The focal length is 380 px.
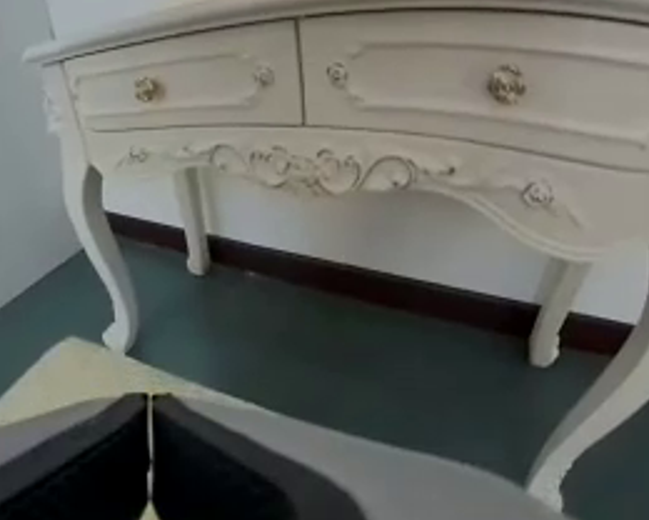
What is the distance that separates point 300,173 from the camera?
0.443 m

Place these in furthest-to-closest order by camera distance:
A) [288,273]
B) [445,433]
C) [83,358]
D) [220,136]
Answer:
[288,273] > [445,433] > [220,136] > [83,358]

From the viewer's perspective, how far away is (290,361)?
92.5 cm

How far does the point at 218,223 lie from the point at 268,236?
0.169m

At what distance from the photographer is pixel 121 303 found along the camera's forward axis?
774 mm

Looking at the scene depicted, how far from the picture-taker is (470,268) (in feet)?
3.118

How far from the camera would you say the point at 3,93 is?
0.743 metres

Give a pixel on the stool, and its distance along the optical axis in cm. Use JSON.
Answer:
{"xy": [48, 388], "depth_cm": 32.3}

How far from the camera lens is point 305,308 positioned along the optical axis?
1.060 meters

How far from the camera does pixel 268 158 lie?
453mm

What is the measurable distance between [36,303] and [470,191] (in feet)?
3.957

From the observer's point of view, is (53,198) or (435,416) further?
(53,198)

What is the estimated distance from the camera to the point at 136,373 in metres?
0.357

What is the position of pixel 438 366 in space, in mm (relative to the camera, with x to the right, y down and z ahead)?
(271, 244, 939)

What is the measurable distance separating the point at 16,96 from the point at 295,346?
1.103 metres

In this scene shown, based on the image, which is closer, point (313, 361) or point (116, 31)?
point (116, 31)

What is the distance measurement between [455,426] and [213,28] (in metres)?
0.852

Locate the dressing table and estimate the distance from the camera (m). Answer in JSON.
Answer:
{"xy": [443, 123], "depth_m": 0.375}

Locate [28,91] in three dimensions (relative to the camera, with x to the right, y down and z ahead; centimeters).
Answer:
(-87.1, -52.8, 82.3)
